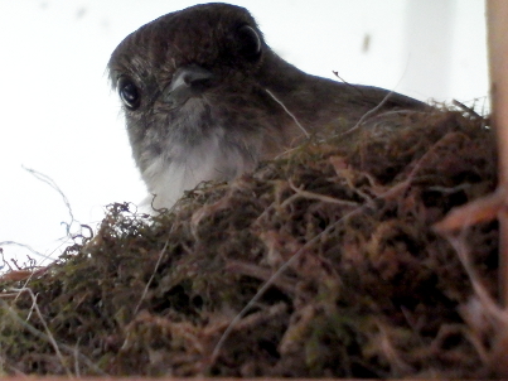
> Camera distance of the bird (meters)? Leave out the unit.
0.234
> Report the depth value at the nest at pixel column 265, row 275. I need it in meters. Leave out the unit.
0.171
